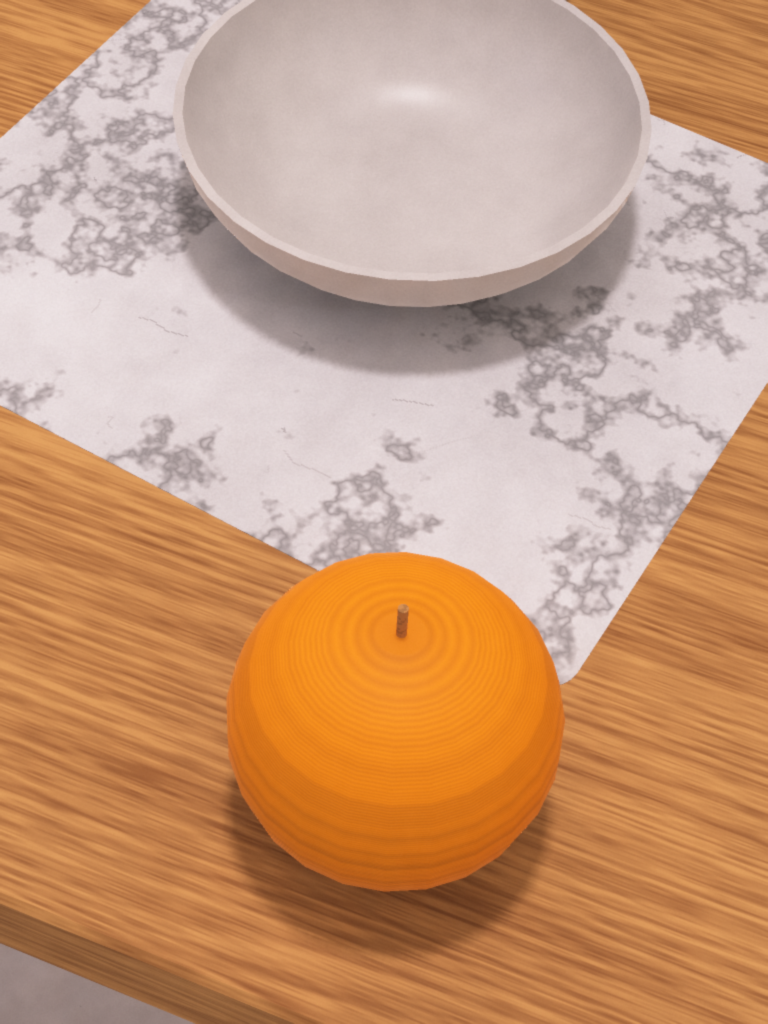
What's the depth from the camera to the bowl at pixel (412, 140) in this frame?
663 millimetres
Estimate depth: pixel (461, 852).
461 millimetres
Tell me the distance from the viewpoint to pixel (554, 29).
656 millimetres
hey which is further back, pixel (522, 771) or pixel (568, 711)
pixel (568, 711)
